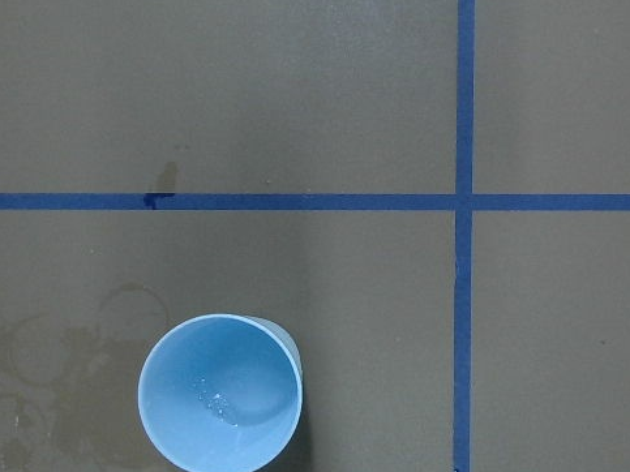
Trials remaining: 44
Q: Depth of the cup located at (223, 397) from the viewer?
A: ~36.2 cm
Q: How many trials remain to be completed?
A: 44 trials
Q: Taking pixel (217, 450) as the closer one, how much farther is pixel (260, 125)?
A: ~6.0 cm
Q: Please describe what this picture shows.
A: The picture shows an overhead view of a light blue cup on a grey surface marked with crossing strips of blue tape, with some damp-looking marks near the cup.
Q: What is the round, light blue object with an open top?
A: It is a light blue cup.
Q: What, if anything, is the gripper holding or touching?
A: Nothing visible
